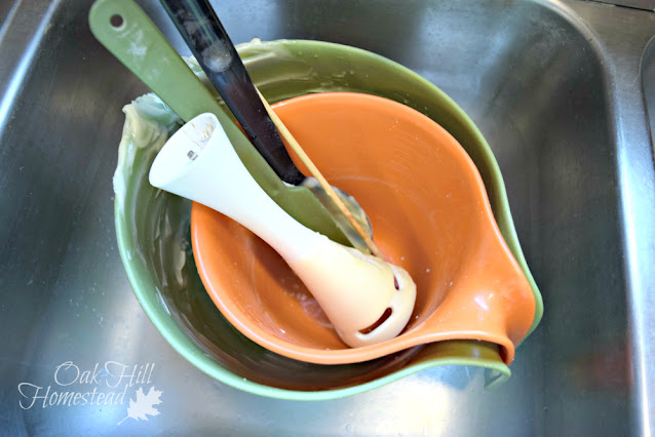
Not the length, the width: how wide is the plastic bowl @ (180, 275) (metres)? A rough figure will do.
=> 0.25 m
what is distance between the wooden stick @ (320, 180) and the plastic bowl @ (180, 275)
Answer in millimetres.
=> 120 mm
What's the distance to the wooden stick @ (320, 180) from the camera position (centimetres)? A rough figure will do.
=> 43 cm
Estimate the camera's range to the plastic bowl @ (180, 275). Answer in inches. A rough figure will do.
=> 17 in
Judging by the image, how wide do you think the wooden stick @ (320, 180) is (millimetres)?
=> 5 mm
